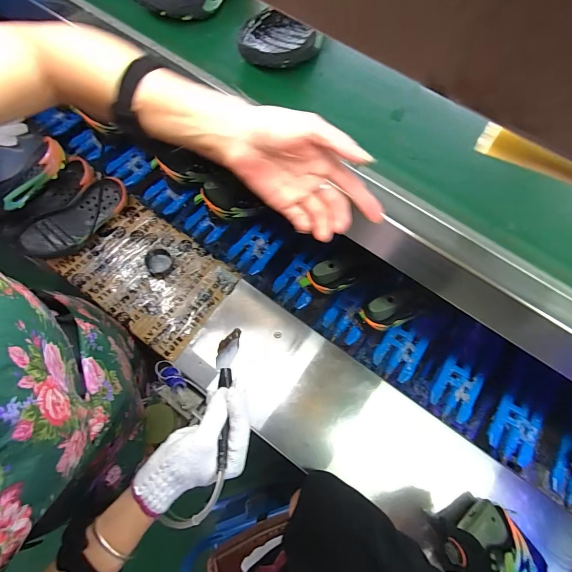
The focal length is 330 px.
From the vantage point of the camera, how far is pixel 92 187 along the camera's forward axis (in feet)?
2.528

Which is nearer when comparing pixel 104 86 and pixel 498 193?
pixel 104 86

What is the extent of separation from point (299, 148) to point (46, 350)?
27.3cm

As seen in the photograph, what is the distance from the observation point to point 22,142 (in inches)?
34.13

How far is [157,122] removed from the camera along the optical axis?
31.7 centimetres

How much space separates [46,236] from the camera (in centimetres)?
72.5

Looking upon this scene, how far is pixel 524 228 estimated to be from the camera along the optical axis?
0.389 metres

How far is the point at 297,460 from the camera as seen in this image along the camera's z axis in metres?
0.616

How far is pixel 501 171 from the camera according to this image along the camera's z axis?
39.5 centimetres

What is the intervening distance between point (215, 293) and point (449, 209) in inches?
19.53

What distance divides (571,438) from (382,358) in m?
0.420

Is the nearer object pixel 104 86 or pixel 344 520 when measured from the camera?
pixel 104 86

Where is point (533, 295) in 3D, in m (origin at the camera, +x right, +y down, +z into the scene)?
(0.272, 0.010, 0.364)

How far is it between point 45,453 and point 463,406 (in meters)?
0.742

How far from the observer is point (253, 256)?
813 millimetres

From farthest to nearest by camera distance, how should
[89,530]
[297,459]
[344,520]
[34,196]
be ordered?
[34,196]
[297,459]
[344,520]
[89,530]

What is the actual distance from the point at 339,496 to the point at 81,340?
43.1 centimetres

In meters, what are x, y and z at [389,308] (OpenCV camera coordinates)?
(0.209, 0.045, 0.669)

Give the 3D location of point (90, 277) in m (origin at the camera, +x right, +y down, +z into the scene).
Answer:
(-0.432, -0.019, 0.732)

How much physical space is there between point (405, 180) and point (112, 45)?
0.348m

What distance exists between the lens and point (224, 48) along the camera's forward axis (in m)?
0.493

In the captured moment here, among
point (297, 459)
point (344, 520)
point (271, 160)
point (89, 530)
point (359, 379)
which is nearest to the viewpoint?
point (271, 160)

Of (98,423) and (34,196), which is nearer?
(98,423)
